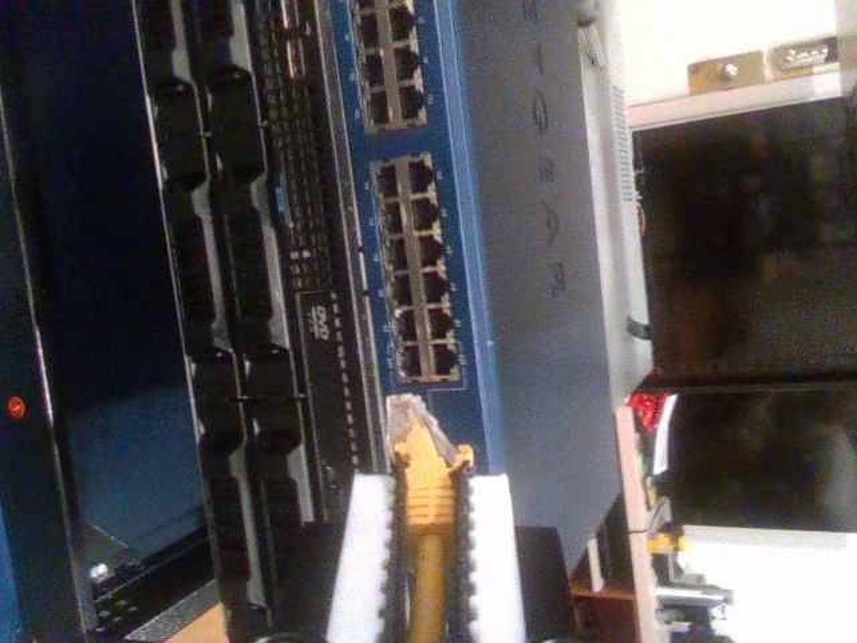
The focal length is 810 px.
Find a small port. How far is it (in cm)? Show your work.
Pixel: (411, 99)
Edges: (411, 86), (411, 119)
Span in pixels = 119 - 86 = 33 px
True span ≈ 1.2 cm
Distance from the camera = focal length × true span / span in pixels = 810 × 1.2 / 33 = 29.5 cm
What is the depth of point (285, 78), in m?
0.317
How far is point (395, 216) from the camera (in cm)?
31.8
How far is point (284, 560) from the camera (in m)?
0.339
